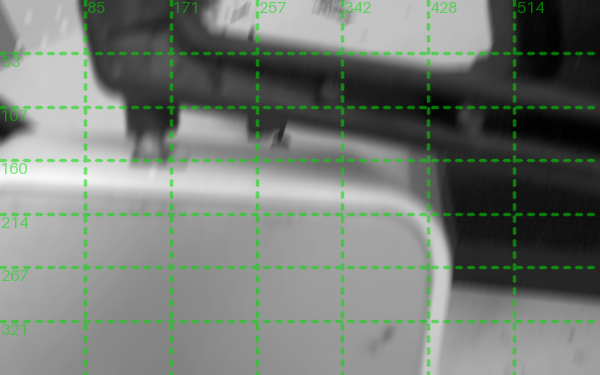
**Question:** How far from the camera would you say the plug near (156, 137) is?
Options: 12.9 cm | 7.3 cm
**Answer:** 7.3 cm

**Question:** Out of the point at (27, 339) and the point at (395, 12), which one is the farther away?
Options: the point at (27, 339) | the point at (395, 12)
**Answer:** the point at (395, 12)

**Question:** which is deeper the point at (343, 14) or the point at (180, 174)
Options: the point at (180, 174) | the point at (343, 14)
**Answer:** the point at (343, 14)

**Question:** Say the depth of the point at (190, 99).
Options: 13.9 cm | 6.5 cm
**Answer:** 6.5 cm

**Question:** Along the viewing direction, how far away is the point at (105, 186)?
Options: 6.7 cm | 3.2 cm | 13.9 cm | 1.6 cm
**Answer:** 6.7 cm

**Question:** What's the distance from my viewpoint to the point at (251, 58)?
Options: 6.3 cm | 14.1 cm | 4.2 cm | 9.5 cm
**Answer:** 6.3 cm

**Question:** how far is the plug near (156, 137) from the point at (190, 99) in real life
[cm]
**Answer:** 1.1 cm.

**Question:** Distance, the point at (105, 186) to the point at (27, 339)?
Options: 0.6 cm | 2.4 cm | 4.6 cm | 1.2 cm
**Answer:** 2.4 cm

